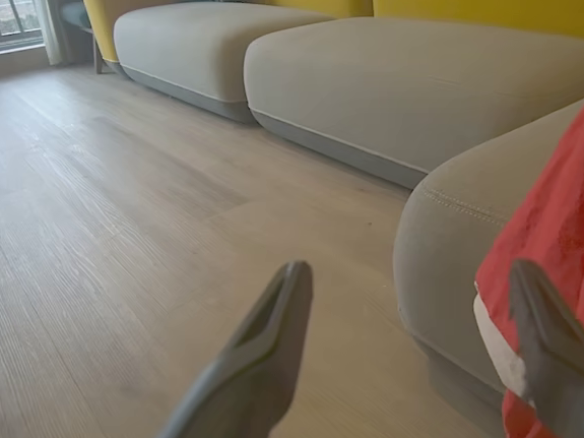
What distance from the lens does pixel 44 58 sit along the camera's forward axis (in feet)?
11.36

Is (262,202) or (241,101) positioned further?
(241,101)

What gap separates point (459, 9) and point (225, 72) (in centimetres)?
84.0

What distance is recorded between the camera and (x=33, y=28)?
3.52m

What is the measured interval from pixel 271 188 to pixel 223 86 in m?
0.59

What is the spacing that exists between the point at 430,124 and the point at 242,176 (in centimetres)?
66.3

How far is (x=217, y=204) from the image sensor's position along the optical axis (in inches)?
56.81

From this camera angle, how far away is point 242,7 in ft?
7.30

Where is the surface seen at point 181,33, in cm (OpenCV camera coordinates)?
(-41.0, -71.3, 206.4)

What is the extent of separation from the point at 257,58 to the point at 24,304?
93.5 centimetres

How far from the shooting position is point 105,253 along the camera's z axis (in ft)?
4.31

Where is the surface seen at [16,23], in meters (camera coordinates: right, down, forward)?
(-1.644, -1.198, 3.505)

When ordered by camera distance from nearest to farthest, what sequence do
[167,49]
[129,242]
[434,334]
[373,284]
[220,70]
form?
[434,334]
[373,284]
[129,242]
[220,70]
[167,49]

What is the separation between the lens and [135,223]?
4.665 ft

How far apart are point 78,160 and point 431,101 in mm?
1299

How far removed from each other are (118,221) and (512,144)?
1.11 m

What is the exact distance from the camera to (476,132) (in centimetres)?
99.2

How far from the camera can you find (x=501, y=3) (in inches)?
56.36

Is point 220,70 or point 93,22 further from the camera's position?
point 93,22

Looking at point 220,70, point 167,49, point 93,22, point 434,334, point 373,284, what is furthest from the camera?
point 93,22

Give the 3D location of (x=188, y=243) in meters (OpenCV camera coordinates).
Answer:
(-0.237, 0.058, 1.289)

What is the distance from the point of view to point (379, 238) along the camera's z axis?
3.781ft
